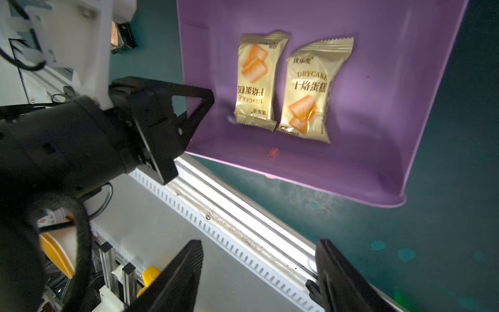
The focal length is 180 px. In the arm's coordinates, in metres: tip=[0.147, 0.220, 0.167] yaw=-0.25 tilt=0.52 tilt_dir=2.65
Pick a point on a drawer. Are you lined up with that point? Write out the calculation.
Drawer: pixel (378, 94)
Going straight down, the gripper lands at: (315, 157)
Error right in the image ~ 0.052 m
Error up in the image ~ 0.074 m
Image right, in the arm's axes = (cos(yaw), sin(yaw)) = (cos(-0.25), sin(-0.25)) = (0.969, -0.247)
Image up, in the arm's axes = (-sin(yaw), cos(yaw)) = (0.247, 0.969)
Move = error right * image right + error up * image up = 0.052 * (0.969, -0.247) + 0.074 * (0.247, 0.969) = (0.069, 0.059) m
New position = tip + move = (0.147, 0.220) + (0.069, 0.059) = (0.216, 0.279) m
Length of the move = sqrt(0.069**2 + 0.059**2) = 0.091 m
Lined up (within 0.02 m)? 0.091 >= 0.02, so no
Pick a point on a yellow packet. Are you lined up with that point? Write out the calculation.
Yellow packet: pixel (256, 81)
Going straight down, the gripper lands at: (315, 157)
Error right in the image ~ -0.078 m
Error up in the image ~ 0.085 m
Image right, in the arm's axes = (cos(yaw), sin(yaw)) = (cos(-0.25), sin(-0.25)) = (0.969, -0.247)
Image up, in the arm's axes = (-sin(yaw), cos(yaw)) = (0.247, 0.969)
Move = error right * image right + error up * image up = -0.078 * (0.969, -0.247) + 0.085 * (0.247, 0.969) = (-0.055, 0.102) m
New position = tip + move = (0.147, 0.220) + (-0.055, 0.102) = (0.092, 0.322) m
Length of the move = sqrt((-0.055)**2 + 0.102**2) = 0.116 m
Lined up (within 0.02 m)? 0.116 >= 0.02, so no
